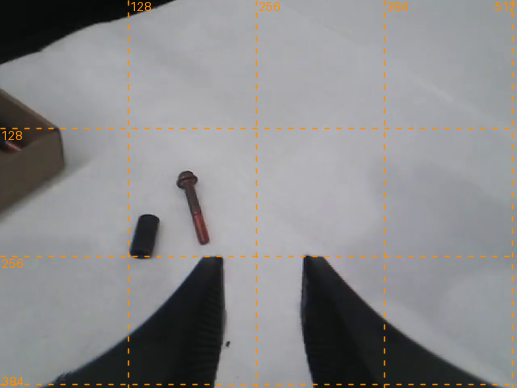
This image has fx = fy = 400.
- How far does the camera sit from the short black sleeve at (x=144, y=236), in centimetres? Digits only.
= 31.2
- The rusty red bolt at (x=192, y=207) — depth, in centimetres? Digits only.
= 33.8
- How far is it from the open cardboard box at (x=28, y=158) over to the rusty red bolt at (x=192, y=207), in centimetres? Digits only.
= 13.1
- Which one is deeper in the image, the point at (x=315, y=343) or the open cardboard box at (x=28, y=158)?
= open cardboard box at (x=28, y=158)
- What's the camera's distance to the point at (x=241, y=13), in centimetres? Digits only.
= 58.3
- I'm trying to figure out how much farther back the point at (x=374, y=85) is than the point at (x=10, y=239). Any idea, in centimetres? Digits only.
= 25.2
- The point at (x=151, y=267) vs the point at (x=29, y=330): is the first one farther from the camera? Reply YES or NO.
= YES
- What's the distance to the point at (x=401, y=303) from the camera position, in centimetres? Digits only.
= 34.7
